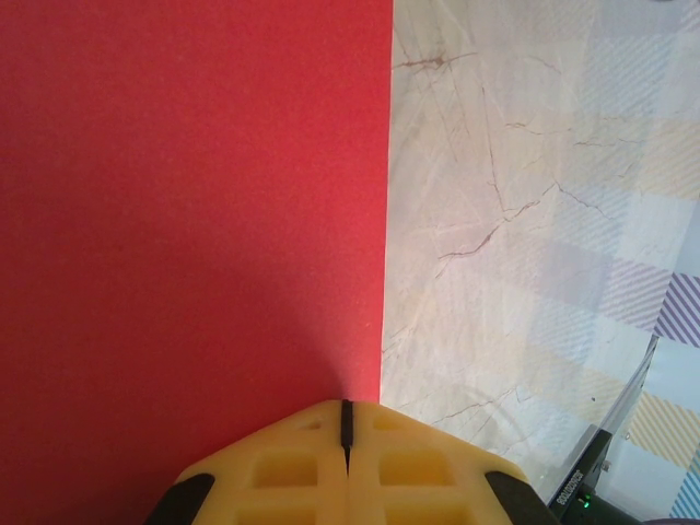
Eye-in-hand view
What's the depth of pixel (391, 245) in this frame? 9.0 centimetres
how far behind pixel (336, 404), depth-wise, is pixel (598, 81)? 6.2 centimetres
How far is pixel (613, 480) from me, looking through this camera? 62.3 centimetres
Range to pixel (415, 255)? 9.8 centimetres
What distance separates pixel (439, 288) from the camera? 11.0 centimetres
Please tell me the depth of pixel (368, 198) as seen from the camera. 7.7 centimetres
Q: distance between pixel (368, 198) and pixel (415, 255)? 2.6 centimetres
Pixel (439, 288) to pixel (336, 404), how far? 4.1 centimetres
